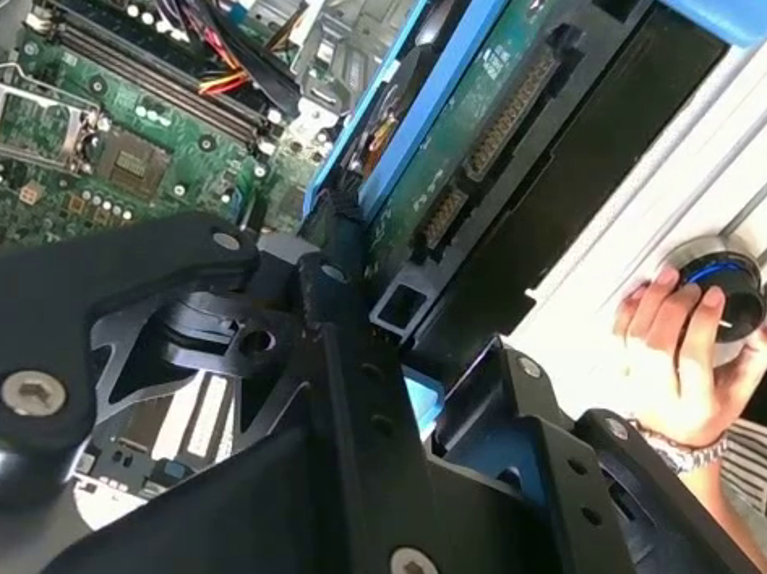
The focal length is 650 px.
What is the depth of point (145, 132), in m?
0.421
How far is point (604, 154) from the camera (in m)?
0.111
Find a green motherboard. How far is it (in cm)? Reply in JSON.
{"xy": [158, 159], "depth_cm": 42.7}
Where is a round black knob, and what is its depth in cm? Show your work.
Location: (709, 261)
Opposite edges: (698, 240), (755, 329)
Span in the image = √((755 − 698)² + (329 − 240)²) = 106 px
Physical span ≈ 7.3 cm
Distance = focal length × physical span / span in the image = 650 × 7.3 / 106 = 44.8 cm
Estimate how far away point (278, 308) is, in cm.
11.5
